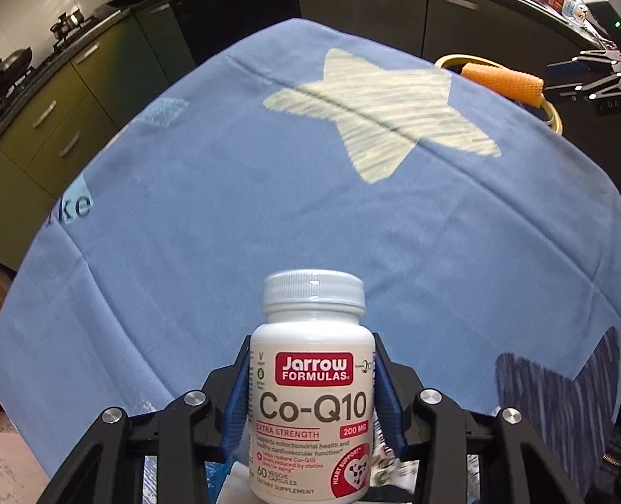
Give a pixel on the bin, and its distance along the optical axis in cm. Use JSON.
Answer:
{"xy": [449, 59], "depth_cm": 37.0}

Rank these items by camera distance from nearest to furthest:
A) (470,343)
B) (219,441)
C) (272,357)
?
(219,441), (272,357), (470,343)

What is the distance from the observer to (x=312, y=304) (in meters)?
0.09

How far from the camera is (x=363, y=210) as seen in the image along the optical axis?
0.20m

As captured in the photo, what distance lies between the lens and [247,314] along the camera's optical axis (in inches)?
6.94

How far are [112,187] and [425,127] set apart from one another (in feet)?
1.01

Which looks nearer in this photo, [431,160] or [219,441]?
[219,441]

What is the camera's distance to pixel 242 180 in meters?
0.22

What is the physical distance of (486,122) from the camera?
0.23 metres

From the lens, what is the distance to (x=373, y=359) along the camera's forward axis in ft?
0.31

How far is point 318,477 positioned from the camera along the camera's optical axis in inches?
2.77

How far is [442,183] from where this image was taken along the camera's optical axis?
0.20 m

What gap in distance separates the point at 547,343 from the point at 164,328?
27.6 cm

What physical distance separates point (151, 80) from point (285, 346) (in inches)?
63.63

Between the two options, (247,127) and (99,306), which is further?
(247,127)

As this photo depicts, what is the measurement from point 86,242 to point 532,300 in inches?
15.07

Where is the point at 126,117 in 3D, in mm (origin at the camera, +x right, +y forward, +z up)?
(-915, 1101, 701)

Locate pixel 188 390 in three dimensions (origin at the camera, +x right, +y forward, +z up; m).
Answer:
(-0.080, 0.158, -0.089)
